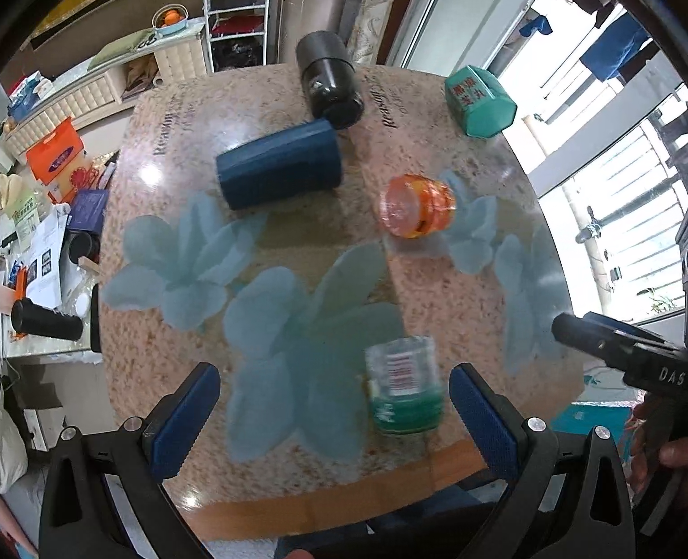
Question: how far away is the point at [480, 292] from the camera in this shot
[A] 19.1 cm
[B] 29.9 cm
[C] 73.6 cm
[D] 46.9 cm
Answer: [B]

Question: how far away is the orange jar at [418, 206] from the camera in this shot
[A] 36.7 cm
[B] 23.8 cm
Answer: [B]

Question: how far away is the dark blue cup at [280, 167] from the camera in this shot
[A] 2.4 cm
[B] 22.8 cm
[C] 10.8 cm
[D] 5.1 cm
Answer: [B]

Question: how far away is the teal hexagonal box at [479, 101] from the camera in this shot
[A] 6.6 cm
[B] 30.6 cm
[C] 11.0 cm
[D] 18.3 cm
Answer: [B]

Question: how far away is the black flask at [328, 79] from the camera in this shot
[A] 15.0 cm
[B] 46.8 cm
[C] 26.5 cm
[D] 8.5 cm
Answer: [C]

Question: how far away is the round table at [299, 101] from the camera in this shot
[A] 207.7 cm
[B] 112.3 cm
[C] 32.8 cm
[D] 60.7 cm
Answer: [C]

